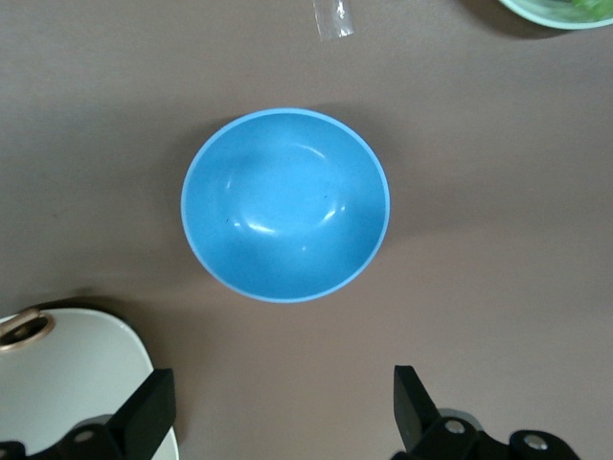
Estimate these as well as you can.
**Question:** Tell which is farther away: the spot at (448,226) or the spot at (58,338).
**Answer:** The spot at (448,226).

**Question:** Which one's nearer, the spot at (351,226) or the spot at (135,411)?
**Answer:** The spot at (135,411).

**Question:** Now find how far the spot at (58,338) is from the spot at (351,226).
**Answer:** Roughly 0.231 m.

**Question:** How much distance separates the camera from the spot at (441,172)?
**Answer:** Roughly 0.297 m.

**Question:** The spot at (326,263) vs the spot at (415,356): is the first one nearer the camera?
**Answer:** Yes.

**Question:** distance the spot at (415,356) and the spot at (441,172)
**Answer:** Roughly 0.191 m.

